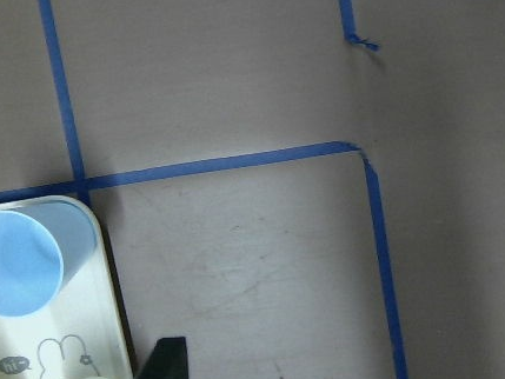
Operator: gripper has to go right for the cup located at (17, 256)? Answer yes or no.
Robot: no
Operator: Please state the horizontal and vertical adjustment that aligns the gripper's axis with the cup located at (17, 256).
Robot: left by 253 millimetres, then down by 56 millimetres
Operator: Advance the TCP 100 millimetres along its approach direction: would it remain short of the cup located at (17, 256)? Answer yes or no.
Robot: yes
